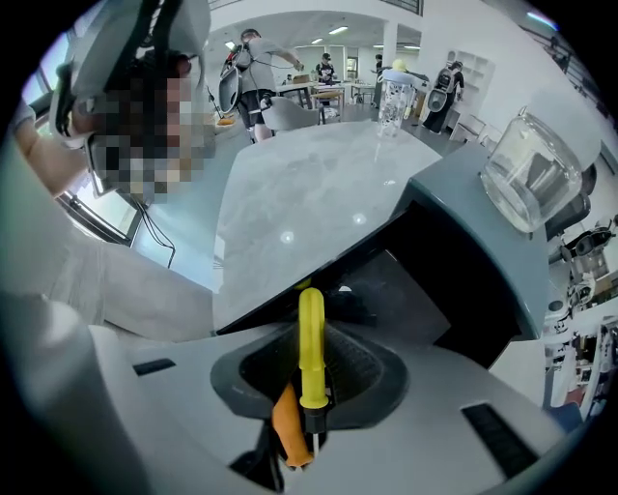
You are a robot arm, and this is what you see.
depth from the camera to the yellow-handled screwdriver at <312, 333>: 4.0 inches
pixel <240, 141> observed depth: 92.7 inches
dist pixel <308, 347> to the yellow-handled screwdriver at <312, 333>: 0.5 inches
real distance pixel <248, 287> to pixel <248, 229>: 4.4 inches
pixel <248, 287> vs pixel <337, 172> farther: pixel <337, 172>
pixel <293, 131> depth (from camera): 17.6 inches
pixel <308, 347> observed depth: 3.9 inches
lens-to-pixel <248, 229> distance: 10.6 inches
